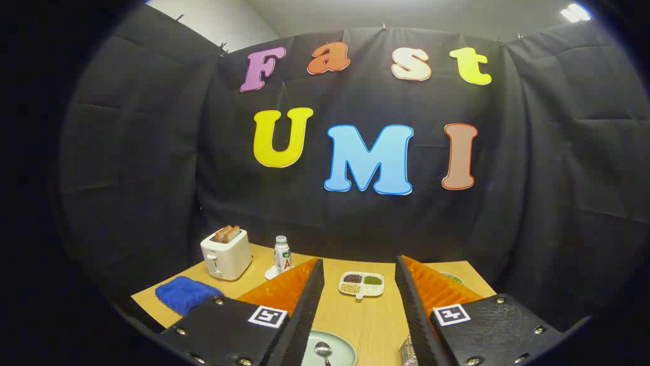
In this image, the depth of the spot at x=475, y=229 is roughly 70.8 cm.
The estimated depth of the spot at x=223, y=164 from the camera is 107.1 cm.
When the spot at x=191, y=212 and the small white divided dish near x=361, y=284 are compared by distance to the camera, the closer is the small white divided dish near x=361, y=284.
